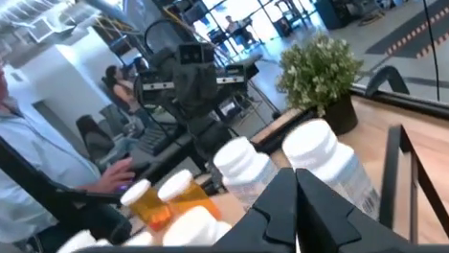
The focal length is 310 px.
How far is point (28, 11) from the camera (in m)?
3.051
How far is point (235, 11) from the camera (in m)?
4.421
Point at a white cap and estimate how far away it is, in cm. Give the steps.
Pixel: (175, 186)
Opposite edges: (161, 200), (189, 171)
Apparent span = sqrt((189 - 161)^2 + (200 - 171)^2) = 40 px
True span ≈ 4.5 cm
Distance = focal length * true span / apparent span = 310 * 4.5 / 40 = 34.9 cm
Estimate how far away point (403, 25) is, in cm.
364.7
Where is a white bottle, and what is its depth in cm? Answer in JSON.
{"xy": [247, 168], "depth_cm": 29.3}
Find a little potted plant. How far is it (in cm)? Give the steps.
Pixel: (320, 63)
Opposite edges: (279, 80), (351, 86)
Apparent span = sqrt((351 - 279)^2 + (86 - 80)^2) = 72 px
True span ≈ 14.3 cm
Distance = focal length * true span / apparent span = 310 * 14.3 / 72 = 61.6 cm
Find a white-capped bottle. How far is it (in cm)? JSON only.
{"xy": [196, 230], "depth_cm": 22.1}
